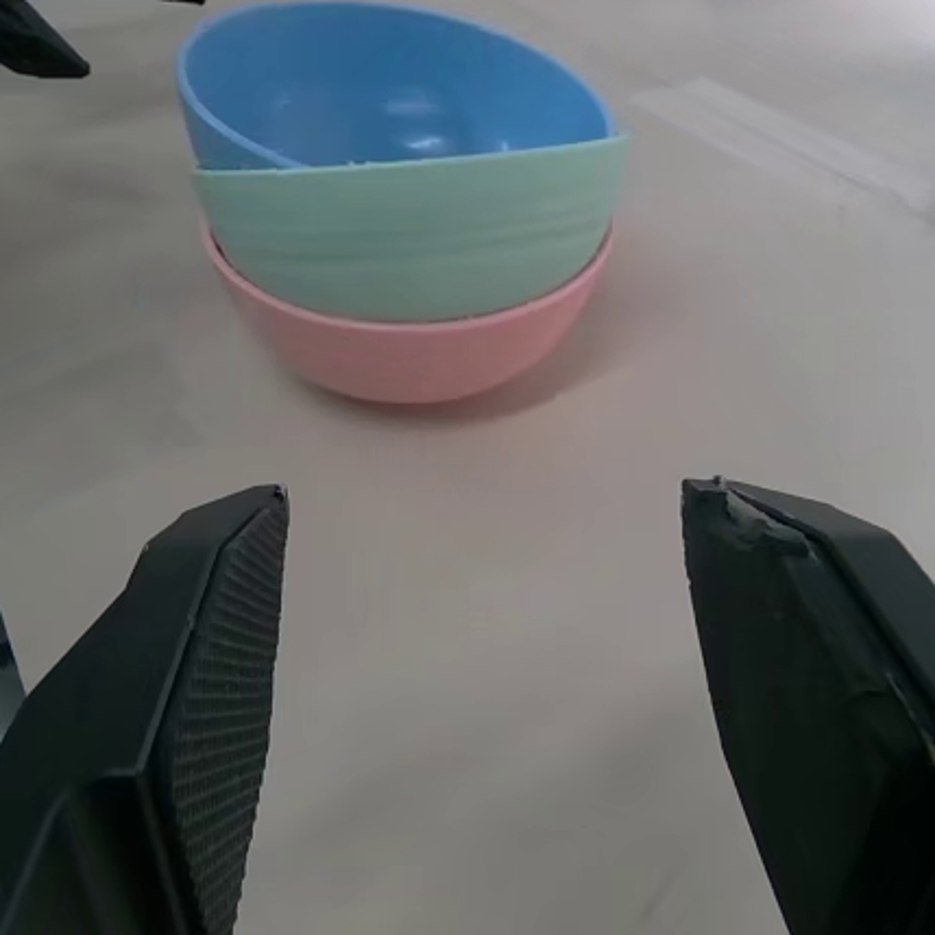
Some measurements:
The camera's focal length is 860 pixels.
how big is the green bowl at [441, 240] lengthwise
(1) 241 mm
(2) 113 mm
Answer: 2
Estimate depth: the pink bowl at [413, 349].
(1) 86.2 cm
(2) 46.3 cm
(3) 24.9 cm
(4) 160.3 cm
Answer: 3
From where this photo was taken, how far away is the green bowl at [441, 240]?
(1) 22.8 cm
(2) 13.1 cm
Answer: 1
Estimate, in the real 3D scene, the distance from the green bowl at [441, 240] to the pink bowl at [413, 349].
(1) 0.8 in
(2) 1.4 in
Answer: 2
